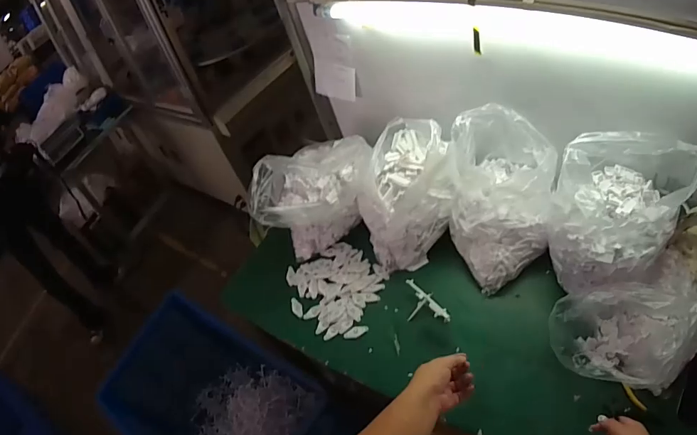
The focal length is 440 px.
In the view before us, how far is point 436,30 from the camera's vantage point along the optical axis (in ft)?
2.686

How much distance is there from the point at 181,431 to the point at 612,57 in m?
2.036

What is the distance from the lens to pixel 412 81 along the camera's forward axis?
972mm

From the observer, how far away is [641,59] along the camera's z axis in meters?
0.700

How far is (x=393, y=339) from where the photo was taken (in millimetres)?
923

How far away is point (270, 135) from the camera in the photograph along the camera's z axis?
6.745ft

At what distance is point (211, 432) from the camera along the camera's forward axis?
1.668 m

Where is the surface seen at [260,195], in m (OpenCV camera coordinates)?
(-0.198, -0.047, 0.965)

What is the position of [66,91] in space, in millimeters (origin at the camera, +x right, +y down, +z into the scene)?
(-2057, -851, 2558)

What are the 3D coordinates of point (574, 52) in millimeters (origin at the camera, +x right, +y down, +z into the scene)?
(434, -323, 725)

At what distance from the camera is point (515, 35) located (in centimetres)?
75.2

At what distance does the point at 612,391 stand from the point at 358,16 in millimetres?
956

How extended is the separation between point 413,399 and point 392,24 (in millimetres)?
737

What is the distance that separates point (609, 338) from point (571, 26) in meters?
0.615

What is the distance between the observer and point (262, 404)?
136.7 centimetres

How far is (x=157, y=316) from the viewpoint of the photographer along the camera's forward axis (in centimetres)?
165.8
